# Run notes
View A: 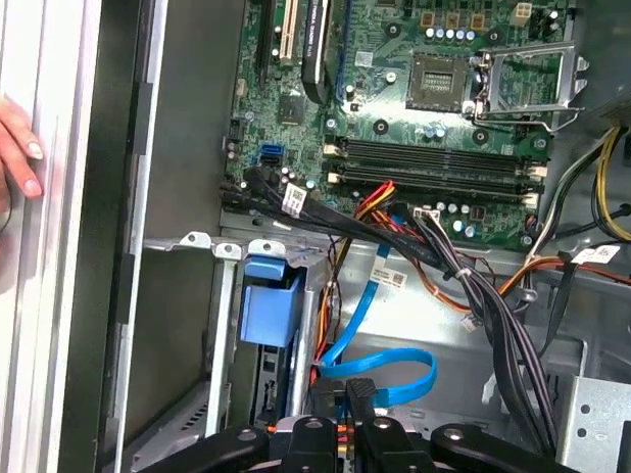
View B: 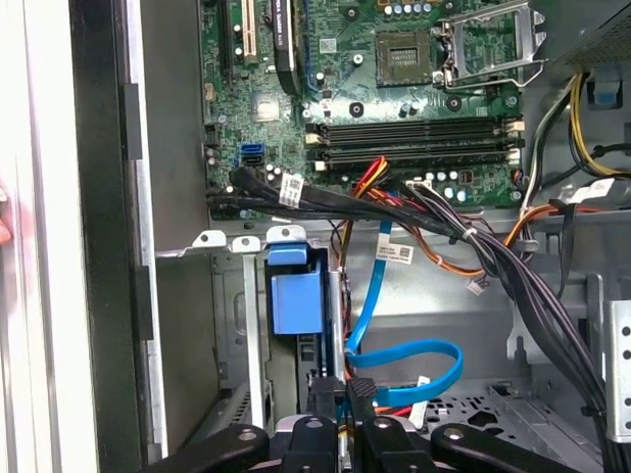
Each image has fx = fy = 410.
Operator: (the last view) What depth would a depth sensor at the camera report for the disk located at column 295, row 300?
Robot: 7.0 in.
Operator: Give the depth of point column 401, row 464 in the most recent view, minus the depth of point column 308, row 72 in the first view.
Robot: -6.4 in.
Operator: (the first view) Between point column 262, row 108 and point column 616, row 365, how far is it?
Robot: 11.1 in.
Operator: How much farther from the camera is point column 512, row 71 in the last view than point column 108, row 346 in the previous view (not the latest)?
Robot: 4.7 in.
